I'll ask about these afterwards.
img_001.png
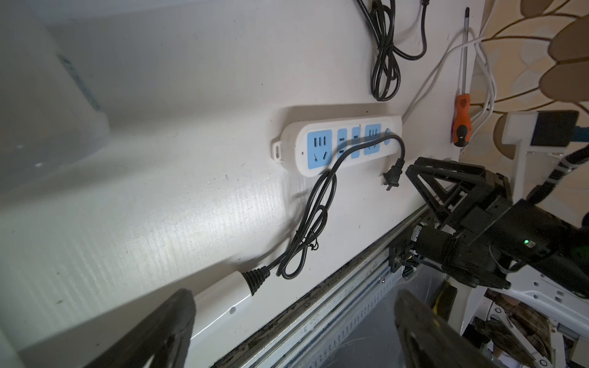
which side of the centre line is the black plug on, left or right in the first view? right
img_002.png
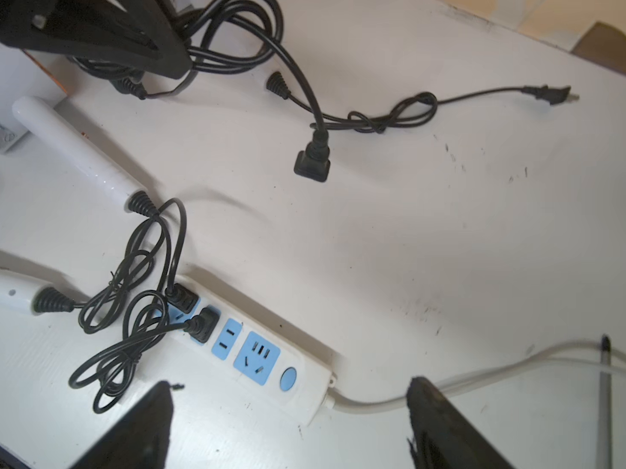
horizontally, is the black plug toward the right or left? left
